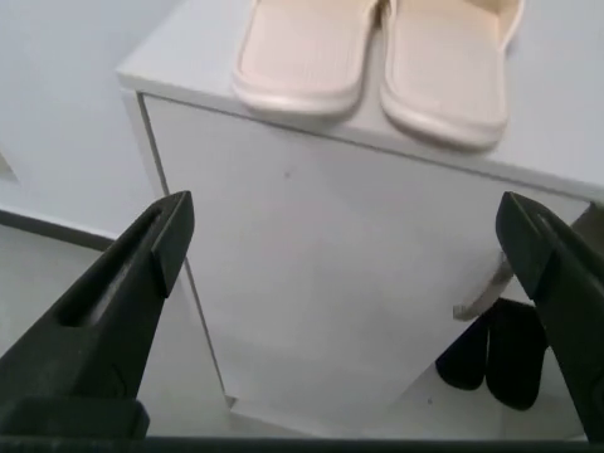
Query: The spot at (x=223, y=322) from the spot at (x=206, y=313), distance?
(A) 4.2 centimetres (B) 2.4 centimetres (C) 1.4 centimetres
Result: B
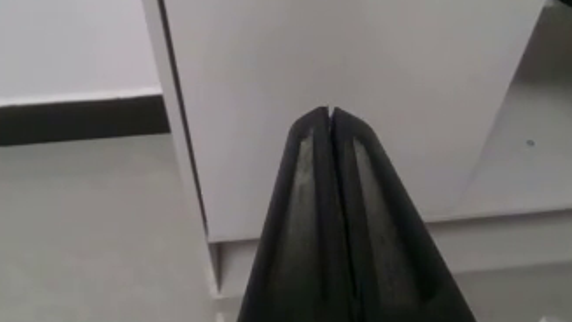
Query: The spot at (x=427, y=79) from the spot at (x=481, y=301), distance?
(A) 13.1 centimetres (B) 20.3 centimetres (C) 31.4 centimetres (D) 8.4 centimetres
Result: C
